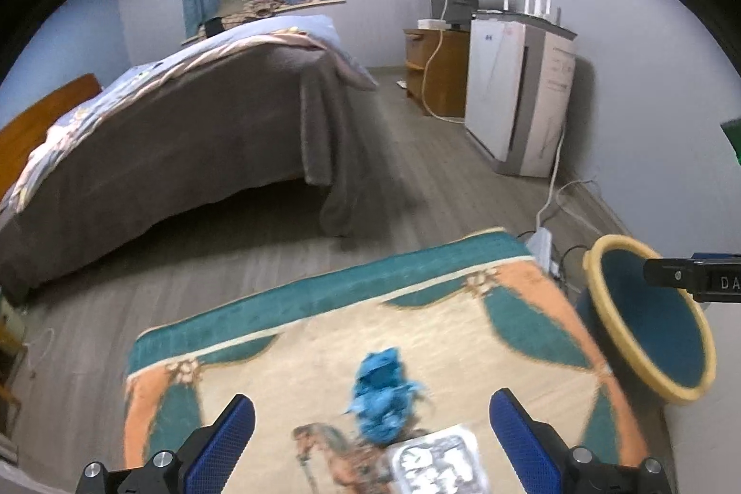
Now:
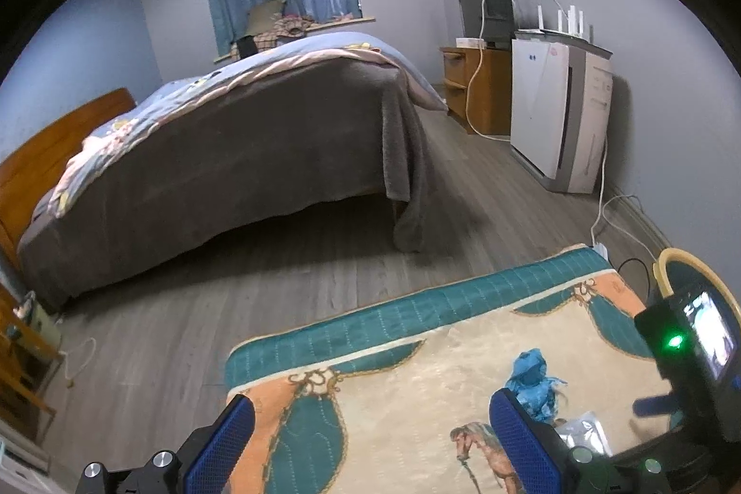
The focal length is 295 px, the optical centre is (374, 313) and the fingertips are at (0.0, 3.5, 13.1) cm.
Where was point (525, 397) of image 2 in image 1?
[363, 403]
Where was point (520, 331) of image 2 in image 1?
[389, 326]
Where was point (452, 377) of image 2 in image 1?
[303, 373]
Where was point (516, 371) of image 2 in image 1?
[360, 373]
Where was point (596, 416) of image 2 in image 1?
[470, 429]
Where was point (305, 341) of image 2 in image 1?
[182, 333]
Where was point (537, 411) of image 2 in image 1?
[377, 420]
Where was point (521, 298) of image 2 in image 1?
[394, 289]
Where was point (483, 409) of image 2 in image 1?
[330, 410]
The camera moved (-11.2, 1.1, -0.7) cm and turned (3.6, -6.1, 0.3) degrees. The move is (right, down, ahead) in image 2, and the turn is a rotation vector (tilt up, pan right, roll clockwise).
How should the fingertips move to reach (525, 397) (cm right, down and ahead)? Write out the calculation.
In image 1: (363, 403)
Lens distortion: too large to triangulate
Depth: about 21.5 cm
Right of the camera: about 12.6 cm
Down from the camera: about 7.0 cm
From the fingertips = (right, down, depth) - fingertips = (12.6, 7.0, 21.5) - (0.0, 3.5, 13.1) = (12.6, 3.5, 8.4) cm
If I closed now, would that point be between the fingertips? no
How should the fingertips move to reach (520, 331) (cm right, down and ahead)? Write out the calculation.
In image 1: (389, 326)
Lens distortion: too large to triangulate
Depth: about 28.3 cm
Right of the camera: about 15.4 cm
Down from the camera: about 1.9 cm
From the fingertips = (right, down, depth) - fingertips = (15.4, 1.9, 28.3) - (0.0, 3.5, 13.1) = (15.4, -1.6, 15.2) cm
If I closed now, would that point be between the fingertips? no
